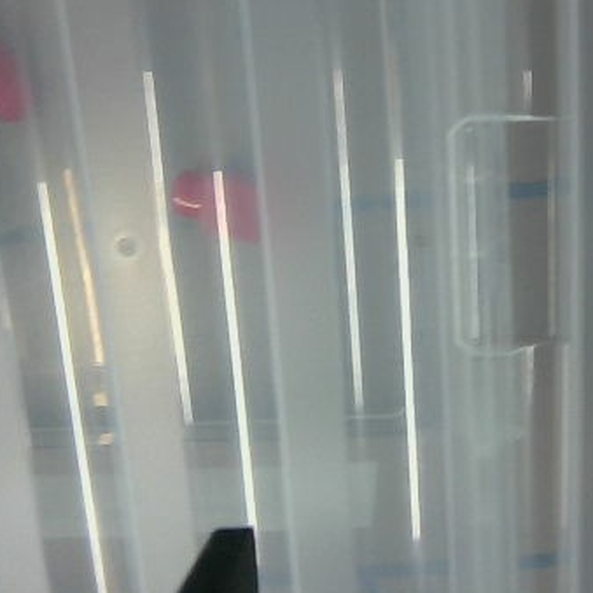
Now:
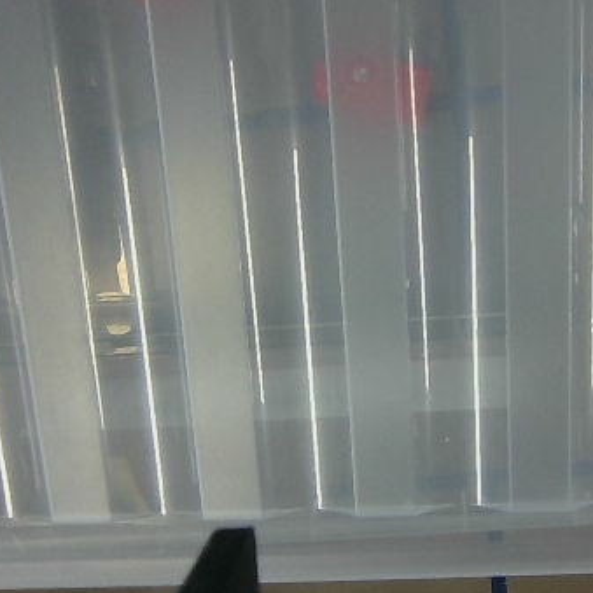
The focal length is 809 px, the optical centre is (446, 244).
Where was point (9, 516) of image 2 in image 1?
out of view
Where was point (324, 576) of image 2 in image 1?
out of view
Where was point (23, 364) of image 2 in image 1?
out of view
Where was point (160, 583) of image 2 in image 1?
out of view
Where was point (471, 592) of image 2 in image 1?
out of view
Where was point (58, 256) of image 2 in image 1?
out of view
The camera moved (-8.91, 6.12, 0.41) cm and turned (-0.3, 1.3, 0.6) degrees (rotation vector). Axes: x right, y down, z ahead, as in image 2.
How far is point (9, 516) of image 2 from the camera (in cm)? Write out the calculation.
Match in image 1: out of view, so can't triangulate
Estimated depth ≈ 33.1 cm
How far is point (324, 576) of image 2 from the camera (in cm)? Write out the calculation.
Match in image 1: out of view, so can't triangulate
Estimated depth ≈ 32.0 cm
